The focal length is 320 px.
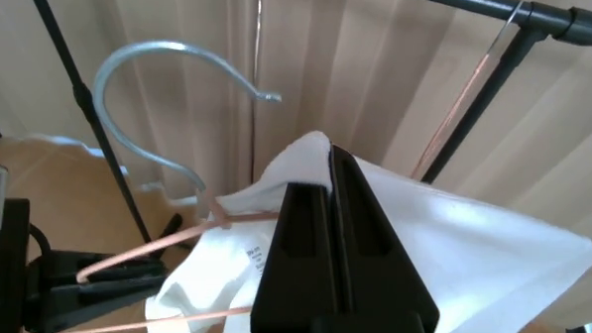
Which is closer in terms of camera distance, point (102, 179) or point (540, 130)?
point (540, 130)

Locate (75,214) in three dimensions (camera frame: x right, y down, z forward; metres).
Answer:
(-0.887, 0.194, 1.290)

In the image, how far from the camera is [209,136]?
3.268 ft

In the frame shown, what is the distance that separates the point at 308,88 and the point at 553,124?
542 millimetres

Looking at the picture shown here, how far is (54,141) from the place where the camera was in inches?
51.75

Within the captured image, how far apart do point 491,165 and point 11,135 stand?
1.75 meters

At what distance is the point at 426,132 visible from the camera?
0.82 metres

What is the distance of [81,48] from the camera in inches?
33.66

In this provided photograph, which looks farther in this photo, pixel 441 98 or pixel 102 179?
pixel 102 179

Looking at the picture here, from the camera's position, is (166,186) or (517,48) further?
(166,186)

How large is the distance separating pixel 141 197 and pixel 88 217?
0.675 feet

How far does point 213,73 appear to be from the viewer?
2.714 feet

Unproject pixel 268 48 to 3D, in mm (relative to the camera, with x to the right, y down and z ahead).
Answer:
(-63, -273, 741)

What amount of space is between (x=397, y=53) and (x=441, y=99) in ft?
0.52

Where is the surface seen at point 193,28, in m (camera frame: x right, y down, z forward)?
(-0.234, -0.318, 0.741)

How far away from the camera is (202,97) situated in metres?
0.88

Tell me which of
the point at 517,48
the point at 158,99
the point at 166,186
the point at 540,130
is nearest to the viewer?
the point at 517,48

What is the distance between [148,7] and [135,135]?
1.751 feet

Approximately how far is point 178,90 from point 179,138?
8.49 inches

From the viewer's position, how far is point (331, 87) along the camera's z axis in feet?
2.59

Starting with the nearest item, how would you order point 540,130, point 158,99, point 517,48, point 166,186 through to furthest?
point 517,48
point 540,130
point 158,99
point 166,186

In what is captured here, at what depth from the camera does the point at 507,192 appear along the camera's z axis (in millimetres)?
839

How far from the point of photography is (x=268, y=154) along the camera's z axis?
1.06m
